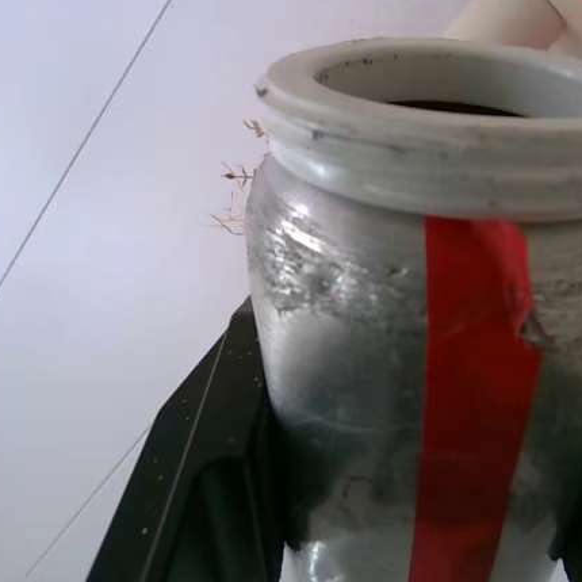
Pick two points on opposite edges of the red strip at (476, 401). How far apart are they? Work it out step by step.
Real size: about 1.1 cm
Opposite edges: (425, 399), (531, 404)
Size in the image = sqrt((531 - 425)^2 + (404 - 399)^2) = 106 px
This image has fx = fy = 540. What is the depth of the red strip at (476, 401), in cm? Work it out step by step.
Distance = focal length * real size / size in the image = 540 * 1.1 / 106 = 5.6 cm
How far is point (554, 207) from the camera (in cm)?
5.3
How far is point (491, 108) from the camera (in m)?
0.07
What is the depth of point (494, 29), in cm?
29.9
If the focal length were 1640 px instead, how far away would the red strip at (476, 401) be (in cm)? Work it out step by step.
Distance = focal length * real size / size in the image = 1640 * 1.1 / 106 = 17.0 cm
